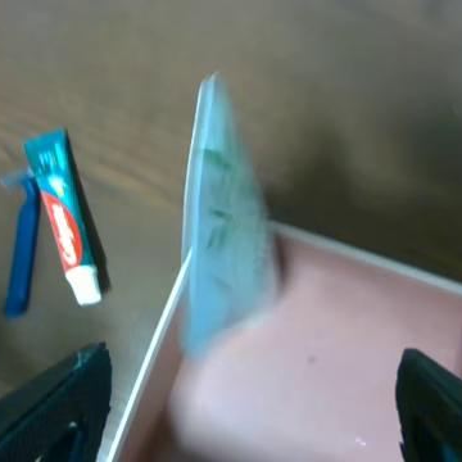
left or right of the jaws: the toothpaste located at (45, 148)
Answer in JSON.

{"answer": "left"}

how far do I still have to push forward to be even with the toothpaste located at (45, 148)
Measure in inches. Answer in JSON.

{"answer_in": 10.1}

